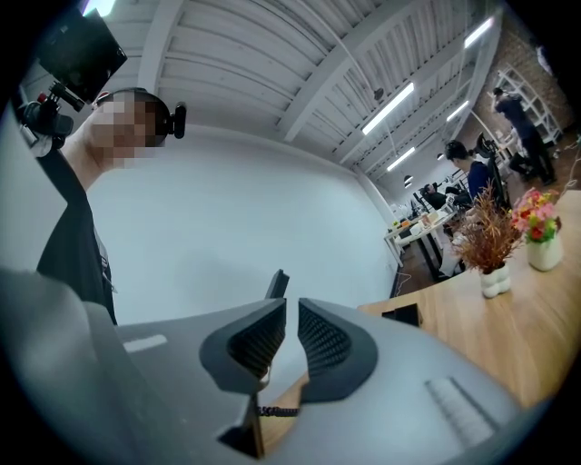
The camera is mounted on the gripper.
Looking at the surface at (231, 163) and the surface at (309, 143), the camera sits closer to the surface at (231, 163).
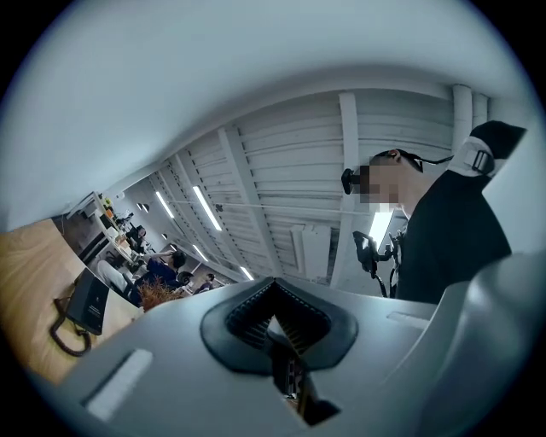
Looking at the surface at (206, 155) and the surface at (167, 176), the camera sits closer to the surface at (206, 155).
